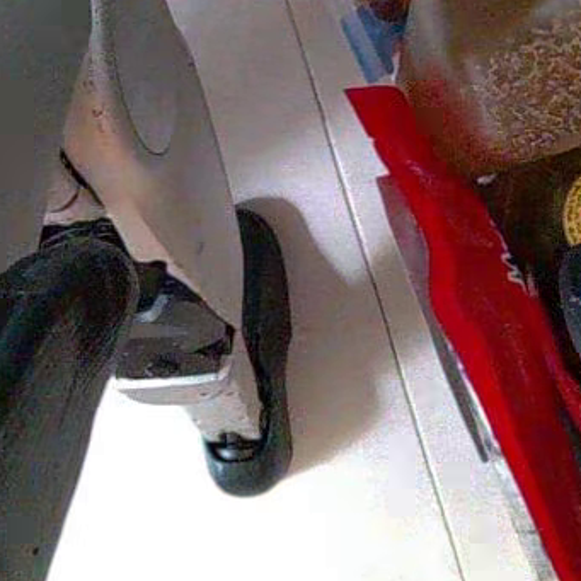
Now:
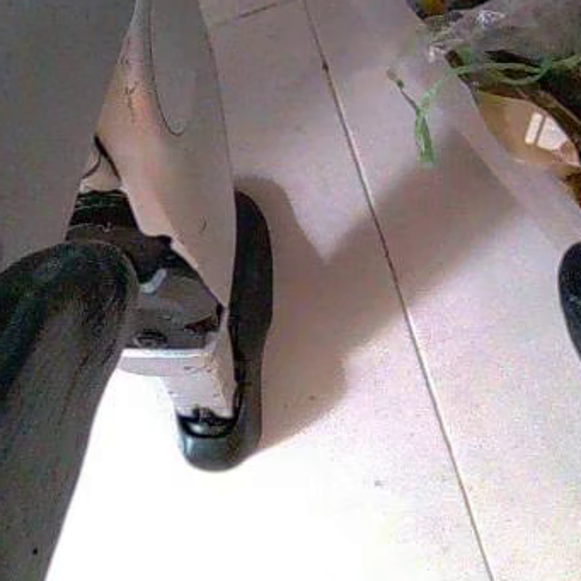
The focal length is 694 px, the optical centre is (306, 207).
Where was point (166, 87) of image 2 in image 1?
moved
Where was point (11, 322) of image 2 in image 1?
on the gripper
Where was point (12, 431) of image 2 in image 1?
on the gripper
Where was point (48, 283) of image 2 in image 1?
on the gripper
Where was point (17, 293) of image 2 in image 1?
on the gripper
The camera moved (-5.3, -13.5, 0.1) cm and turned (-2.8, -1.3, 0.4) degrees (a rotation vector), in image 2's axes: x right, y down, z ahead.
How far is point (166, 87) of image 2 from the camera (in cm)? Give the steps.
Match in image 1: it moved, so can't triangulate
Depth by eye ≈ 20.2 cm
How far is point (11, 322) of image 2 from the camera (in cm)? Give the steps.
Match in image 1: it moves with the camera, so can't triangulate
Depth by eye ≈ 7.1 cm
